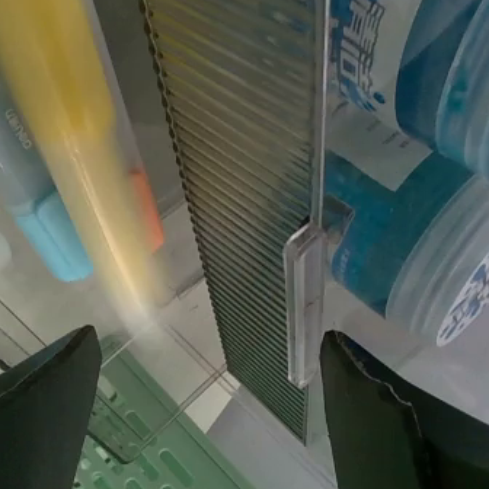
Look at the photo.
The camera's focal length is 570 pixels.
Measured against the claw, the yellow marker lies left.
